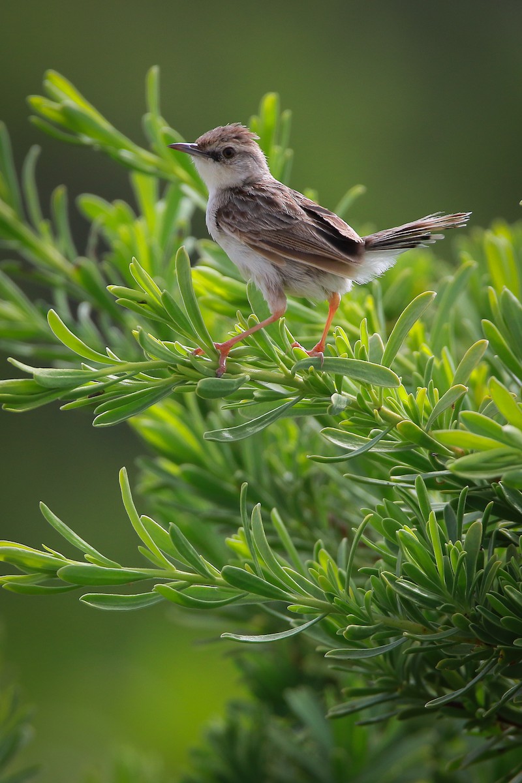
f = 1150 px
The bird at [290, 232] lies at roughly 0.376 m from the camera.
